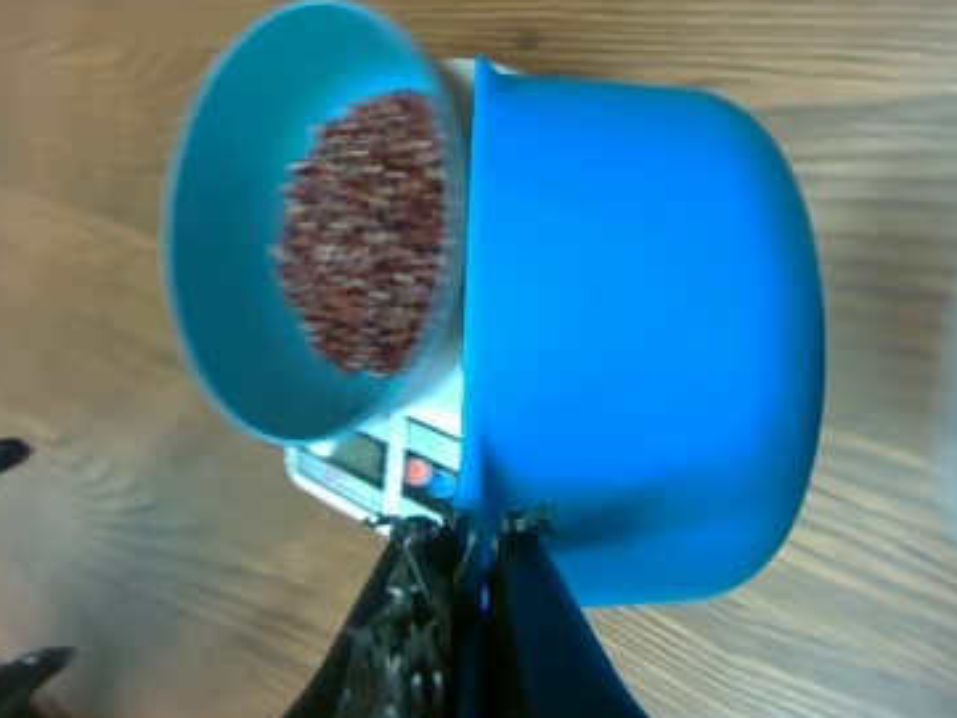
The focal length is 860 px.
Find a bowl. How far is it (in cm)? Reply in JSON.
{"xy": [322, 56], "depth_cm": 35.7}
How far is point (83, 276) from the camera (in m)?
0.617
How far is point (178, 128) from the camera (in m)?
0.551
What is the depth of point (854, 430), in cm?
29.3
